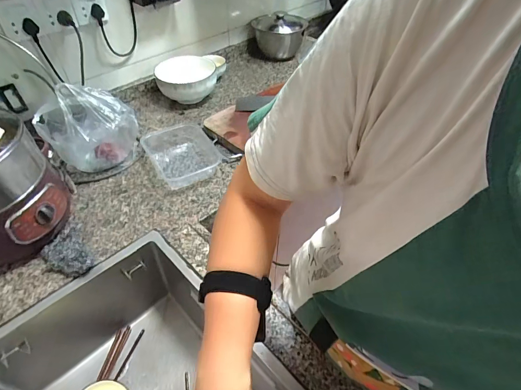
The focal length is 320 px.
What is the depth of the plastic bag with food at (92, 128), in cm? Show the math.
Edges: (51, 99), (128, 157)
Real span ≈ 22.7 cm
Span in pixels = √((128 - 51)² + (157 - 99)²) = 96 px
Depth = focal length · real span / span in pixels = 320 · 22.7 / 96 = 75.7 cm
